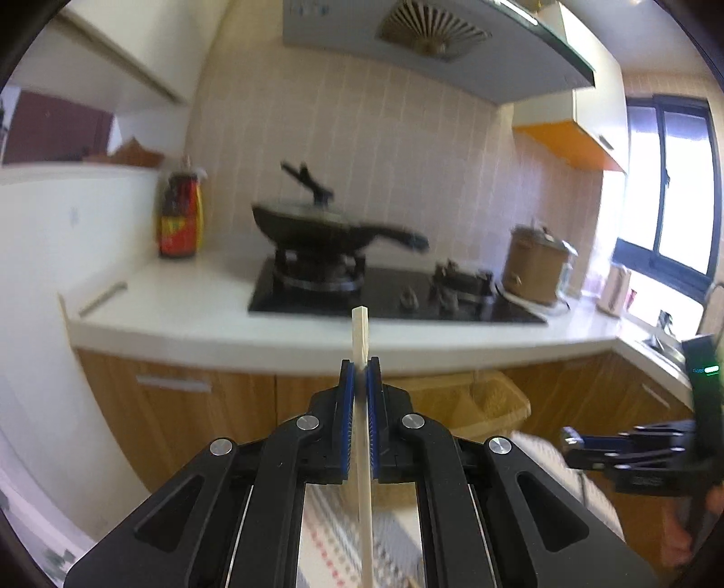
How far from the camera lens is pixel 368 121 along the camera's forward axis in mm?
804

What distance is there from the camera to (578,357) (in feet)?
2.033

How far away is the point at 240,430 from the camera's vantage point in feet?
1.408

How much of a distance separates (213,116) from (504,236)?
4.044 ft

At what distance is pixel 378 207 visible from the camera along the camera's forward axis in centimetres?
92.4

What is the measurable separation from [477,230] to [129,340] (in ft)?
3.798

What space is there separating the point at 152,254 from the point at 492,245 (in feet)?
4.089

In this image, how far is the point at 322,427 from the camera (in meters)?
0.079

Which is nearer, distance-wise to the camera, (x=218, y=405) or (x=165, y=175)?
(x=218, y=405)

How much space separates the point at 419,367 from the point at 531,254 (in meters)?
0.663

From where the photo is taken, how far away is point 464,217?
39.78 inches

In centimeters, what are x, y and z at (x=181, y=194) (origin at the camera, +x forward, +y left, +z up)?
(59.3, 48.1, 28.0)

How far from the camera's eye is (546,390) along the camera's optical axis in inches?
24.99

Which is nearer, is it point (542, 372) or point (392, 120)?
point (542, 372)

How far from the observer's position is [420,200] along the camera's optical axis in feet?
3.115

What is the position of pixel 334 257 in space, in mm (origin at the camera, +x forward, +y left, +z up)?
(602, 59, 92)

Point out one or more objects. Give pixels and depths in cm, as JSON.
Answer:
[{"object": "yellow slotted utensil basket", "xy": [489, 398], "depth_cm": 29.2}, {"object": "white counter", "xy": [204, 312], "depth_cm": 40.6}, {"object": "red bottle", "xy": [179, 222], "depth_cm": 61.0}, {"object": "pale wooden chopstick", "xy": [361, 335], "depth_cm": 12.7}, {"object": "brown cooker", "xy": [536, 267], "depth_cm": 80.4}]
